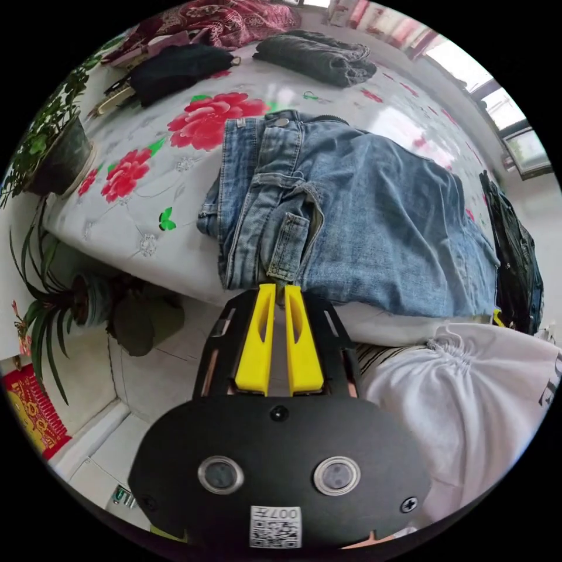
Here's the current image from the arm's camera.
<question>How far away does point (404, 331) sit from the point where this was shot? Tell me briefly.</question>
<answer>Maybe 249 mm.</answer>
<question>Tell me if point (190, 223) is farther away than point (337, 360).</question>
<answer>Yes</answer>
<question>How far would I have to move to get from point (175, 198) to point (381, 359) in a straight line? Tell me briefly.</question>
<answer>Around 441 mm.</answer>
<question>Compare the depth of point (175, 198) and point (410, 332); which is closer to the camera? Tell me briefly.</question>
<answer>It looks like point (175, 198) is nearer.</answer>
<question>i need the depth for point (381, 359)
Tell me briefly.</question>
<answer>256 mm from the camera.</answer>
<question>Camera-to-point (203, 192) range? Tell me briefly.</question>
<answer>Maybe 203 mm.</answer>
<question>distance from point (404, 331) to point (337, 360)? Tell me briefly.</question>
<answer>Roughly 270 mm in a straight line.</answer>
